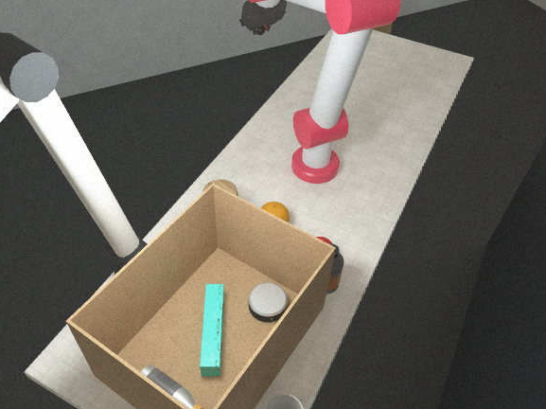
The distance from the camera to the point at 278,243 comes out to 1081 millimeters.
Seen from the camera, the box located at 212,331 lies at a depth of 1045 millimeters.
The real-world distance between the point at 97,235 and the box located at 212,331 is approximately 1541 millimeters.
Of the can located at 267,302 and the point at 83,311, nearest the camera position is the point at 83,311.
